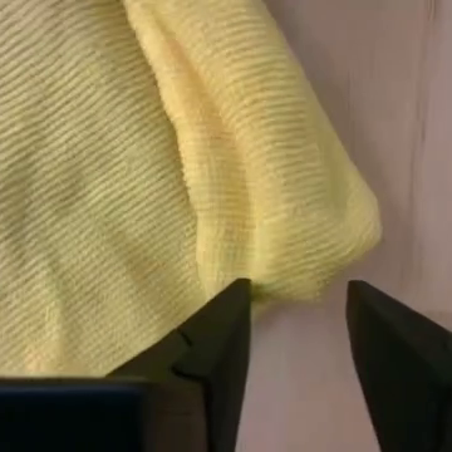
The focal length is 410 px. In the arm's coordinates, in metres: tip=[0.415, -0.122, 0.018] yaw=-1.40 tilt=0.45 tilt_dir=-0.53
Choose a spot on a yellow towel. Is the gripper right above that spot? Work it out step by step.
Yellow towel: pixel (108, 167)
Where the gripper would land: (292, 293)
Offset right in the image ≈ -0.053 m
Offset up in the image ≈ 0.036 m
Image right, in the arm's axes = (cos(yaw), sin(yaw)) = (cos(-1.40), sin(-1.40)) = (0.170, -0.985)
Image up, in the arm's axes = (-sin(yaw), cos(yaw)) = (0.985, 0.170)
Move = offset right × image right + offset up × image up = -0.053 × (0.170, -0.985) + 0.036 × (0.985, 0.170) = (0.026, 0.058) m
Goal = tip + move = (0.415, -0.122) + (0.026, 0.058) = (0.441, -0.064) m
Length of the move = √(0.026² + 0.058²) = 0.064 m
Lined up (within 0.02 m)? 0.064 ≥ 0.02, so no
